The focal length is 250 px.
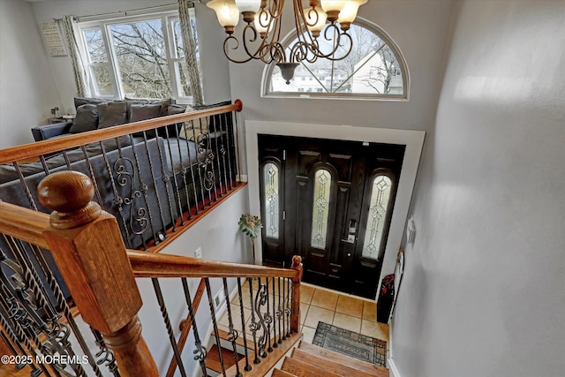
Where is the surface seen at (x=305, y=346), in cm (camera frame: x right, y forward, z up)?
(24, 267, -165)

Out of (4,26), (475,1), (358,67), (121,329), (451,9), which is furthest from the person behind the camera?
(4,26)

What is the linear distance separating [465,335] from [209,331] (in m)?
2.73

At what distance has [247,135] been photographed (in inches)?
122

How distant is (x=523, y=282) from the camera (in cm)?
77

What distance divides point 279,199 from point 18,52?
5214 mm

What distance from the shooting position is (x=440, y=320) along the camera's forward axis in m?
1.40

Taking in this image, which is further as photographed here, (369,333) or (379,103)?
(369,333)

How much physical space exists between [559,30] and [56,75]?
667 centimetres

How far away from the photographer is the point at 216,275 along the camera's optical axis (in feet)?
3.04

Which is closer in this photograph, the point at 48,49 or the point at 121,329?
the point at 121,329

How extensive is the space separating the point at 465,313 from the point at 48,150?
7.15 ft

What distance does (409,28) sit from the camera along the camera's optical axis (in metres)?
2.24

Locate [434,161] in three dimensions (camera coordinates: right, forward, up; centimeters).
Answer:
(125, 210, 23)

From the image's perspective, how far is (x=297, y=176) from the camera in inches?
123

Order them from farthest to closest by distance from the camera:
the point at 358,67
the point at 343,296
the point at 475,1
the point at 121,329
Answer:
the point at 343,296, the point at 358,67, the point at 475,1, the point at 121,329

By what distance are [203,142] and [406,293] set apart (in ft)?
8.52

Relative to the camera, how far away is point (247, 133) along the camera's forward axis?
10.1ft

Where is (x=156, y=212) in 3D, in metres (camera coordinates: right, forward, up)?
(-1.07, 2.17, -0.20)

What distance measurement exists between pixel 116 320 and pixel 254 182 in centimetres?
286

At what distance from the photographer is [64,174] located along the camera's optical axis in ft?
1.32

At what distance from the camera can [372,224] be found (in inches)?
121

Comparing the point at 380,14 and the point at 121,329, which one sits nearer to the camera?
the point at 121,329
